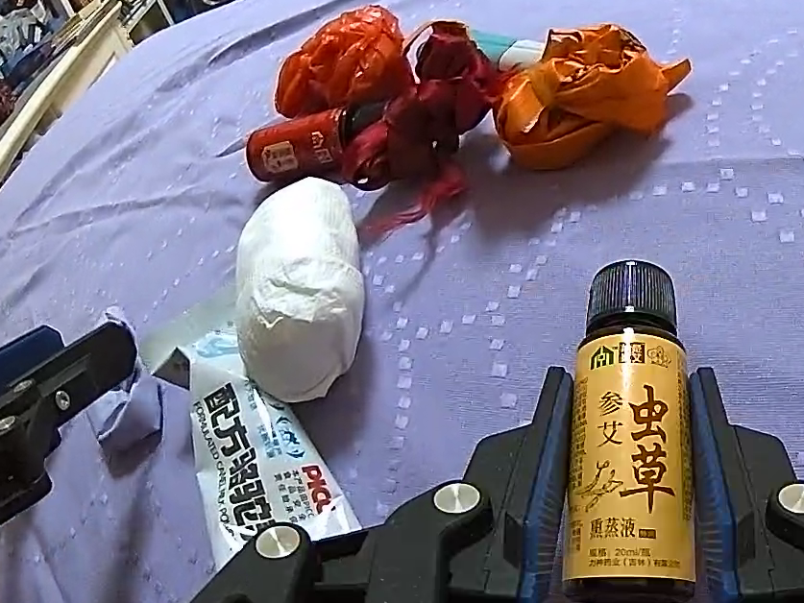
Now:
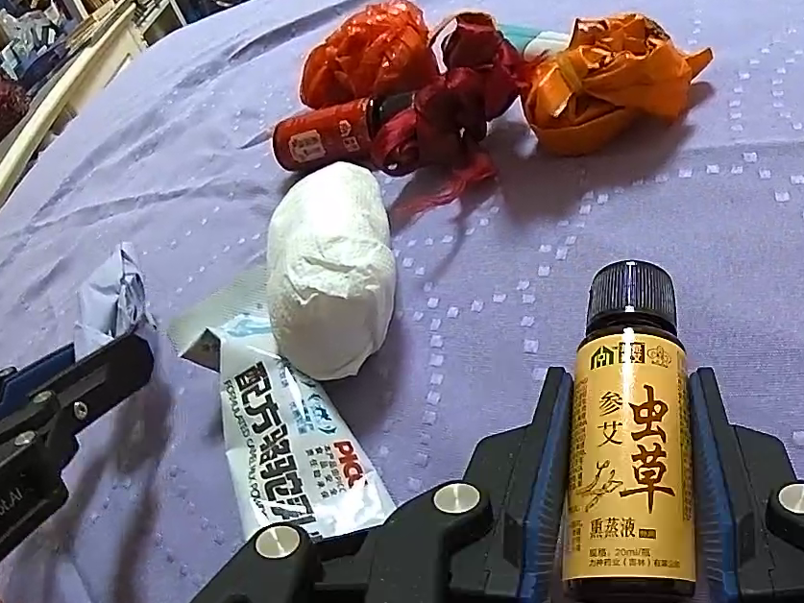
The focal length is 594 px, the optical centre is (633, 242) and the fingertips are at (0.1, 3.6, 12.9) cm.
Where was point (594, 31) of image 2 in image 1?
[567, 43]
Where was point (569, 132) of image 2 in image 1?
[540, 147]
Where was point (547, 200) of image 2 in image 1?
[518, 217]
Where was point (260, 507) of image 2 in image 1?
[230, 531]
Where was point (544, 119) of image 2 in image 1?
[514, 135]
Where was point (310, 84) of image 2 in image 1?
[285, 92]
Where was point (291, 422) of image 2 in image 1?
[259, 446]
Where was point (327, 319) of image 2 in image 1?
[293, 343]
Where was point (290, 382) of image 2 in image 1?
[259, 405]
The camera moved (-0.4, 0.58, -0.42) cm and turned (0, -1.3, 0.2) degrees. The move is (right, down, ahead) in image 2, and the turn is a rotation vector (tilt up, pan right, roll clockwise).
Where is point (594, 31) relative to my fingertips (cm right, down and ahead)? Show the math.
In image 1: (567, 43)
Lens distortion: small
Without the rotation = (567, 43) rotated by (0, 1.3, -0.2) degrees = (580, 44)
Parallax in x = 580 - 594 = -14 px
Pixels from centre = 580 - 633 = -53 px
Depth = (focal length × move right - pixels from centre × move ahead) / parallax = (594 × (-0.4) - (-53) × (-0.42)) / (-14) = (-237.6 - 22.26) / (-14) = -259.86 / (-14) = 18.6 cm
Right of the camera ≈ -1.3 cm
Down from the camera ≈ -6.9 cm
From the fingertips = (right, down, depth) - fingertips = (-1.3, -6.9, 18.6) - (0.1, 3.6, 12.9) = (-1.4, -10.5, 5.7) cm
Between the fingers? no
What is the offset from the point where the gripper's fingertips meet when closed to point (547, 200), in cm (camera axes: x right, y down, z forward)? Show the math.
In image 1: (518, 217)
Lens distortion: small
Without the rotation = (518, 217) rotated by (0, 1.3, -0.2) degrees = (532, 217)
Parallax in y = 217 - 200 = 17 px
Pixels from centre = 217 - 242 = -25 px
Depth = (focal length × move down - pixels from centre × move ahead) / parallax = (594 × 0.58 - (-25) × (-0.42)) / 17 = (344.52 - 10.5) / 17 = 334.02 / 17 = 19.6 cm
Right of the camera = (x - centre x) × depth / focal length = (547 - 633) × 19.6 / 594 = -2.8 cm
Down from the camera = (y - centre y) × depth / focal length = (200 - 242) × 19.6 / 594 = -1.4 cm
From the fingertips = (right, down, depth) - fingertips = (-2.8, -1.4, 19.6) - (0.1, 3.6, 12.9) = (-2.9, -5.0, 6.7) cm
Between the fingers? no
